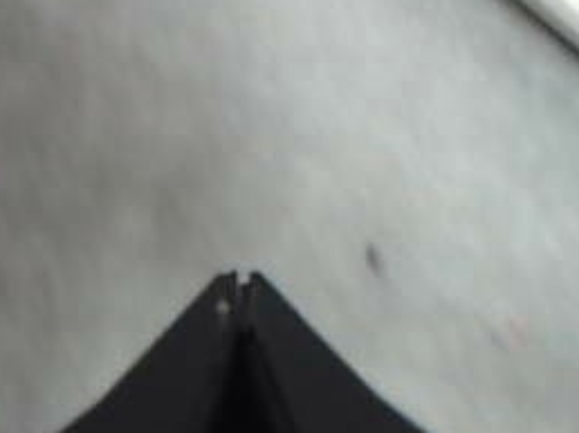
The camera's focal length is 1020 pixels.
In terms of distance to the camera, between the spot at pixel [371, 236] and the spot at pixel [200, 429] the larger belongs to the spot at pixel [371, 236].
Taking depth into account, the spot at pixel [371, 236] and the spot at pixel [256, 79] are 5 centimetres apart.
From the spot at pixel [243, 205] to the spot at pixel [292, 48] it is 4 centimetres.
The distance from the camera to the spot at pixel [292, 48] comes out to 24 centimetres.
